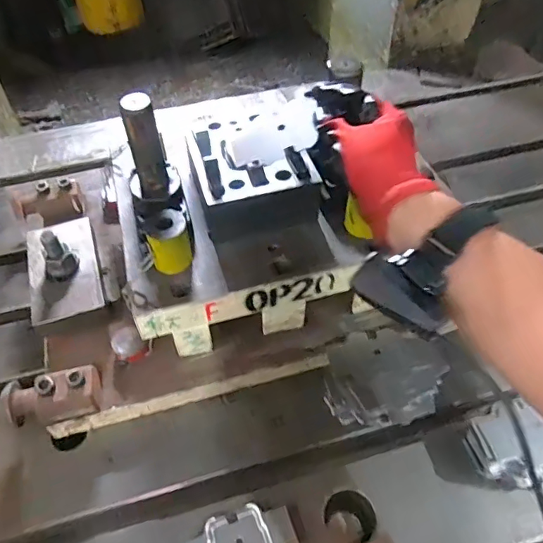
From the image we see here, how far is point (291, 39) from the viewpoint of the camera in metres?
2.009

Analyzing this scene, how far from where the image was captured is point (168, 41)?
1.865 m

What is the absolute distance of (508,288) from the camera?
1.059 ft

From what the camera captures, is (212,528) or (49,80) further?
(49,80)

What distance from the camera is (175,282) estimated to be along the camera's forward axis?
490mm

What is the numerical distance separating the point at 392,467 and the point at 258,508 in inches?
5.63

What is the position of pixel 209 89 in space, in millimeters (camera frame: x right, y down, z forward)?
(-197, -575, 1513)

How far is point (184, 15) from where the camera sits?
1.828m

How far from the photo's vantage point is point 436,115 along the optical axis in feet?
3.069

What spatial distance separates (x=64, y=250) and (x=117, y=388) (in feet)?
0.577

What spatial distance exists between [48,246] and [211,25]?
1601 mm

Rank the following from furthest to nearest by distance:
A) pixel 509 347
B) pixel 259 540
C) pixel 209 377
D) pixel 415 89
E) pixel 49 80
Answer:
pixel 49 80 → pixel 415 89 → pixel 209 377 → pixel 259 540 → pixel 509 347

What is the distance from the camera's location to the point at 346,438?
50.9 centimetres

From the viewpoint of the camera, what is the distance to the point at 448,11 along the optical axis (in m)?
1.032

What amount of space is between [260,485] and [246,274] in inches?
8.73

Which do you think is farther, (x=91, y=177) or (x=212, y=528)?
(x=91, y=177)

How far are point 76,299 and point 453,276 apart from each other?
41.9cm

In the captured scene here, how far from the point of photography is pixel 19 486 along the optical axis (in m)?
0.495

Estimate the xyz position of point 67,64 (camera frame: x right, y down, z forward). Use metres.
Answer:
(-0.752, -0.762, 1.739)

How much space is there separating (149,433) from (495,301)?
15.00 inches

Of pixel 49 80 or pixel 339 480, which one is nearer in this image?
pixel 339 480

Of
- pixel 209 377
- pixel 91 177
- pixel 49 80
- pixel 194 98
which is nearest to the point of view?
pixel 209 377

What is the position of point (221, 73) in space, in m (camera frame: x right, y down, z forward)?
(-0.174, -0.684, 1.653)
